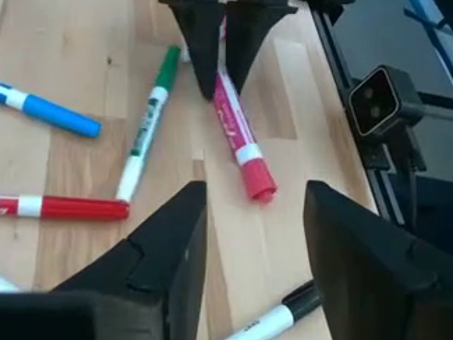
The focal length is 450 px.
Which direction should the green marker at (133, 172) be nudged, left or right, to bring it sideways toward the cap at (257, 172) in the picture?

Right

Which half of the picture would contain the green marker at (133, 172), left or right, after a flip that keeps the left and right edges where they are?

Left

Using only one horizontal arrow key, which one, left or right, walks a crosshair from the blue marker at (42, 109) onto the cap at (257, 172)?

Right

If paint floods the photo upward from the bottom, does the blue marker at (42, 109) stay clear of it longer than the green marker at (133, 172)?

Yes

